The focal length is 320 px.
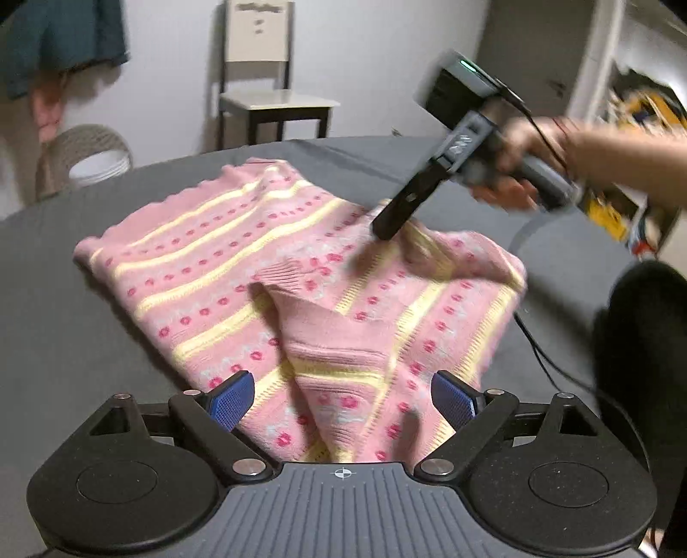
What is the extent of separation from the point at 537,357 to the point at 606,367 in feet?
0.40

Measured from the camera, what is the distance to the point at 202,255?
26.8cm

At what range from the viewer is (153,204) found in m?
0.31

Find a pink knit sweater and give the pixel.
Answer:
(266, 274)

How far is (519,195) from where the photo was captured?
23.9cm

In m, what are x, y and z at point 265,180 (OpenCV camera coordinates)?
(-0.092, -0.140, 0.354)

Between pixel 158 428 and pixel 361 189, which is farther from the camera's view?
pixel 361 189

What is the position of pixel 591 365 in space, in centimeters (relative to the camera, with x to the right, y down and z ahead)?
(27.7, 7.3, 27.7)

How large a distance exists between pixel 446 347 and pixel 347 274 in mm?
96

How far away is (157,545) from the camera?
3.6cm

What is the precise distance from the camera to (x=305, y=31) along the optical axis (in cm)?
117.5

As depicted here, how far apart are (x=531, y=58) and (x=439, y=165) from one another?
2571 mm

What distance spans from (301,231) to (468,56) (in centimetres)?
258.6

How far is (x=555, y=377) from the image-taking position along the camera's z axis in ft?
0.85

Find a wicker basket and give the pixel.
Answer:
(86, 158)

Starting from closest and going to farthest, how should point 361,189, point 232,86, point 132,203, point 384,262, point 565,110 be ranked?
1. point 384,262
2. point 132,203
3. point 361,189
4. point 232,86
5. point 565,110

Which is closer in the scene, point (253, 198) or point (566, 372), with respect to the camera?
point (566, 372)

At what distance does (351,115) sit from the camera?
1.71 metres

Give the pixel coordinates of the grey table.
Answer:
[64,309]

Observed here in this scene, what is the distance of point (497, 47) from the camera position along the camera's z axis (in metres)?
1.72

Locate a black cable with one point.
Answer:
[545,356]

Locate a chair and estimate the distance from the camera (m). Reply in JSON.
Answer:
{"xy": [275, 98], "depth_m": 1.102}
